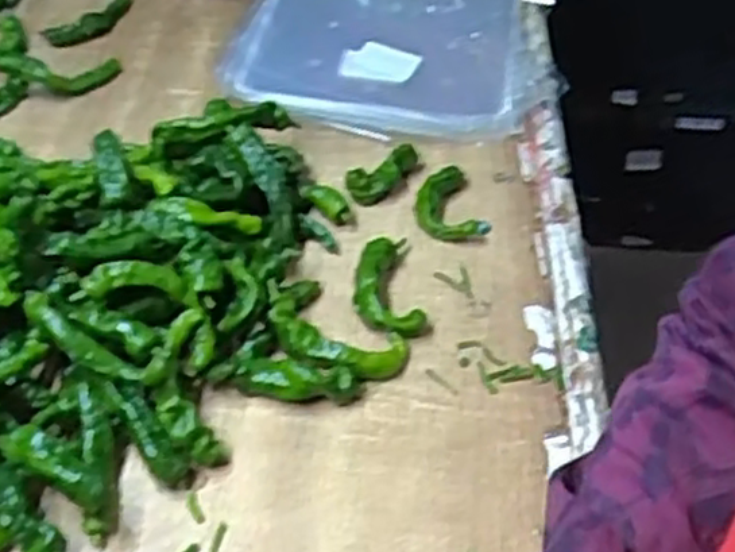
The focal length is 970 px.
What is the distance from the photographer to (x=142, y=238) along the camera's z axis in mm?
696

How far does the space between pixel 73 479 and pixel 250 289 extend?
0.610 ft

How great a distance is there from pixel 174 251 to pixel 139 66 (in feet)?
1.292

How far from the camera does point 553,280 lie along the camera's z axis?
2.421 ft

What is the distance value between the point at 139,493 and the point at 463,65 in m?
0.573

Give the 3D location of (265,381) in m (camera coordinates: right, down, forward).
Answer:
(-0.071, 0.073, 0.674)

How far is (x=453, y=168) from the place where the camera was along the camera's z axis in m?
0.851

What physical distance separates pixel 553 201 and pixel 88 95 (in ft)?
1.595

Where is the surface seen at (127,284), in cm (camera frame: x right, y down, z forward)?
(-16.6, 0.6, 66.8)

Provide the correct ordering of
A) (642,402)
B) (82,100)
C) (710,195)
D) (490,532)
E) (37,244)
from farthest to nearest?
(710,195)
(82,100)
(37,244)
(490,532)
(642,402)

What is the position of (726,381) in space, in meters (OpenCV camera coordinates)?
(0.141, 0.041, 0.387)

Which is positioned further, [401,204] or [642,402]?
[401,204]

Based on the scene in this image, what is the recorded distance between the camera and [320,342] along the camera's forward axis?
0.685 m

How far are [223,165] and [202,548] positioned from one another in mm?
321

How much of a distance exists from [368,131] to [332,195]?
5.12 inches

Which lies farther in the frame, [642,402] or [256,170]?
[256,170]

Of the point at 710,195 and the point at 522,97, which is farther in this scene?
the point at 710,195

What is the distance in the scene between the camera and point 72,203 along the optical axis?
2.400 ft

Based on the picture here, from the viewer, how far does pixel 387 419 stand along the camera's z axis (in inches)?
26.27

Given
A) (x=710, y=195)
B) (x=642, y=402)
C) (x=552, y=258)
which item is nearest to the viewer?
(x=642, y=402)

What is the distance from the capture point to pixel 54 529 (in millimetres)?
574

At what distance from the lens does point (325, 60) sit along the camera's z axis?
38.55 inches

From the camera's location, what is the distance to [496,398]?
0.679m
